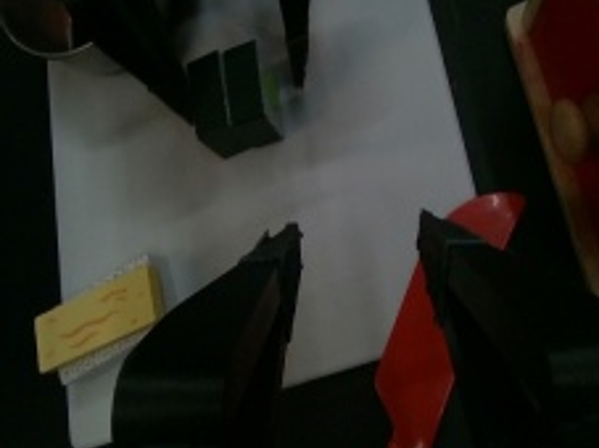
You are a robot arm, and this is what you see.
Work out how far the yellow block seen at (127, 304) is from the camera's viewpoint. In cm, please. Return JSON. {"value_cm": 24.0}
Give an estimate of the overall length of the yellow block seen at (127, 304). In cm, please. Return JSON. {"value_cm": 7.7}
